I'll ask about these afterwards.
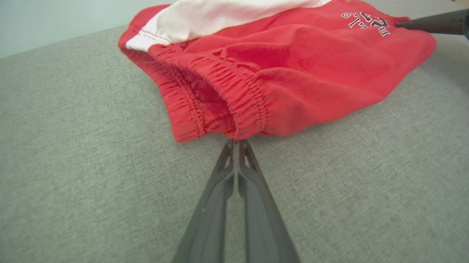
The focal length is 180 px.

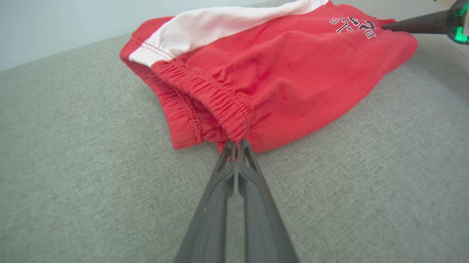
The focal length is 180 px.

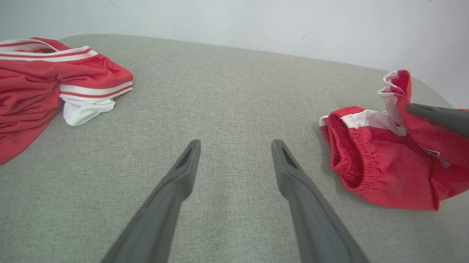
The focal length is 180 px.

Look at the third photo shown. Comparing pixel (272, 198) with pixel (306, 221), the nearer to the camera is pixel (306, 221).
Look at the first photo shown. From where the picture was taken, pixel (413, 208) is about 106 mm away.
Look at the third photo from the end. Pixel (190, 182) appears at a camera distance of 106 mm.
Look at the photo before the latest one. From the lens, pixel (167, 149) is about 124 mm away.
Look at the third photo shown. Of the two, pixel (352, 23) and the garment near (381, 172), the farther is pixel (352, 23).
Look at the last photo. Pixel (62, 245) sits 145 mm from the camera.
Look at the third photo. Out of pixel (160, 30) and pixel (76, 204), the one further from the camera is pixel (160, 30).
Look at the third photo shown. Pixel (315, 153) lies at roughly 240 mm from the camera.
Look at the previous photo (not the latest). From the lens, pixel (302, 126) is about 129 mm away.
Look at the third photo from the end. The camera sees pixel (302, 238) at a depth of 95 mm.
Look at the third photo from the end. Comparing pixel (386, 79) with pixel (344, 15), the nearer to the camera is pixel (386, 79).
